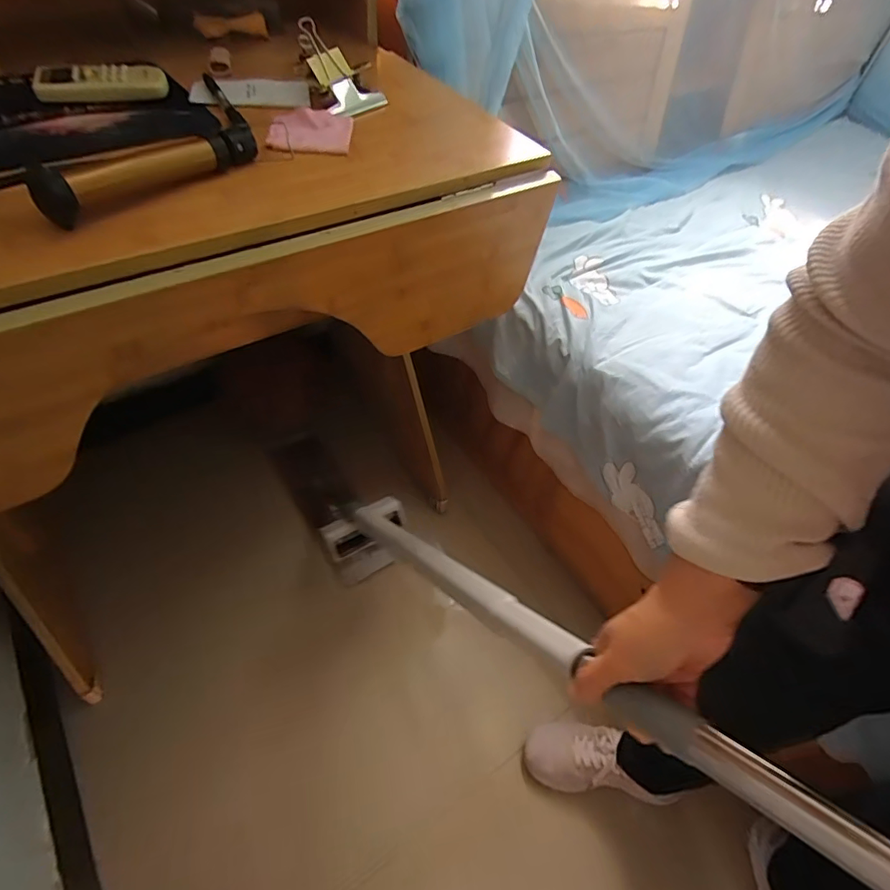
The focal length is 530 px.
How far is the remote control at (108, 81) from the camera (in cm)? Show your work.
Opposite edges: (31, 86), (169, 83)
Actual size parallel to the image plane ≈ 14.2 cm
Size in pixels = √((169 - 31)² + (86 - 83)²) = 138 px
Depth = focal length · actual size / size in pixels = 530 · 14.2 / 138 = 54.5 cm
